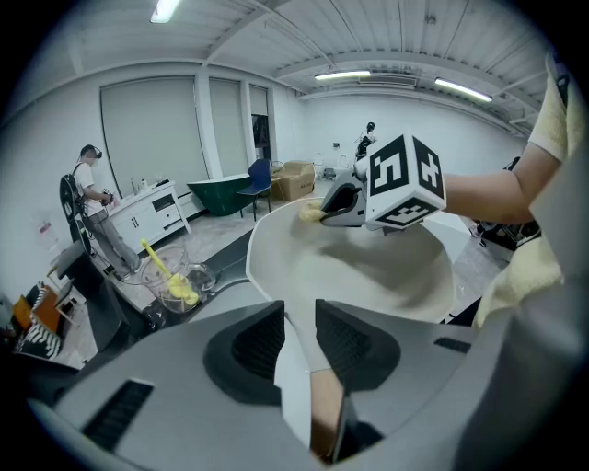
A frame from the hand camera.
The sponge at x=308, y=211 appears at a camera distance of 25.4 centimeters.
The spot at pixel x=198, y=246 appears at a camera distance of 158.6 centimeters.
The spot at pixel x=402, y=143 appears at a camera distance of 9.2 centimeters.
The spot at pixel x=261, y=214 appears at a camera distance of 222.3 centimeters.
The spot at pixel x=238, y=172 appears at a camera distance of 294.4 centimeters.
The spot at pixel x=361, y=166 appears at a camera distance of 15.2 centimeters.
